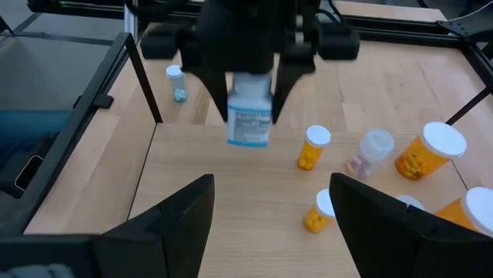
Operator: After releasing the white bottle at 250,96, which way in the camera image should the wrist move to get to the white cap at 442,139, left or right?
Robot: right
Operator: From the viewpoint of someone facing the lens, which side is the white cap at 442,139 on when compared to the white bottle at 250,96, left or right?
Robot: left
